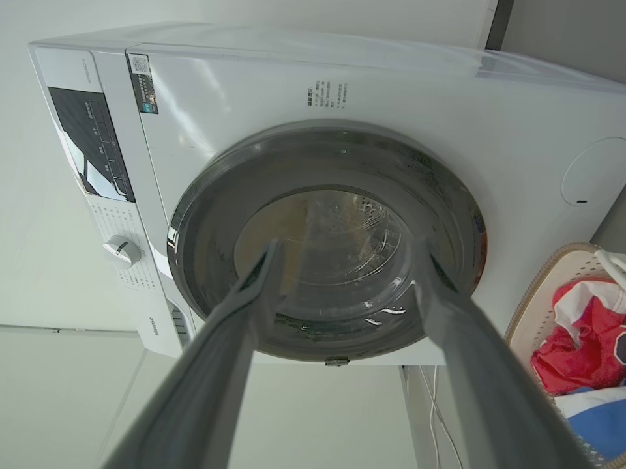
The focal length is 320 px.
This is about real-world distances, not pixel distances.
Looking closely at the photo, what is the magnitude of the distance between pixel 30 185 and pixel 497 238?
4.425 ft

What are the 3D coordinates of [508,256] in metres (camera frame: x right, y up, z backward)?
(0.342, -0.038, -0.530)

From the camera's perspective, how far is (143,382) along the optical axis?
128.2 centimetres

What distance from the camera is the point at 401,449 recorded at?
3.997ft

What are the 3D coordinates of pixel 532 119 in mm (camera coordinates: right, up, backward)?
(290, 153, -394)

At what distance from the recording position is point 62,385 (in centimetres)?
126.9

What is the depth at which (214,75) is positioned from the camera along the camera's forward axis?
1.253 ft

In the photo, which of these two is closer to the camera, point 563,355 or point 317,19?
point 563,355

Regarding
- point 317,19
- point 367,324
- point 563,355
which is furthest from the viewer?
point 317,19

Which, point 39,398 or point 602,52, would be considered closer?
point 602,52

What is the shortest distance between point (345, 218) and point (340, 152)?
17.5 centimetres

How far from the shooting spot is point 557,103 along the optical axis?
382 millimetres

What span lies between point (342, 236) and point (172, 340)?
0.426 m

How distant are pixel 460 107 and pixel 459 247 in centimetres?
20.0

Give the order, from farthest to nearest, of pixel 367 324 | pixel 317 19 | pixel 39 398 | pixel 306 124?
pixel 39 398 > pixel 317 19 > pixel 367 324 > pixel 306 124

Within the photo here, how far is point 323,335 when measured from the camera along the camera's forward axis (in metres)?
0.645

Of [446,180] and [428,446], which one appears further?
[428,446]

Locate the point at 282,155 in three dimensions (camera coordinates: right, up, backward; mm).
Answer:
(-36, 95, -384)

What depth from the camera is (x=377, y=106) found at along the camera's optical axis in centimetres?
39.4

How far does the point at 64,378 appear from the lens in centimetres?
129.4

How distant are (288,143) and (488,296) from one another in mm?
478

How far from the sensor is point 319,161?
0.393 meters

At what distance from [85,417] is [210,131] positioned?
1279mm
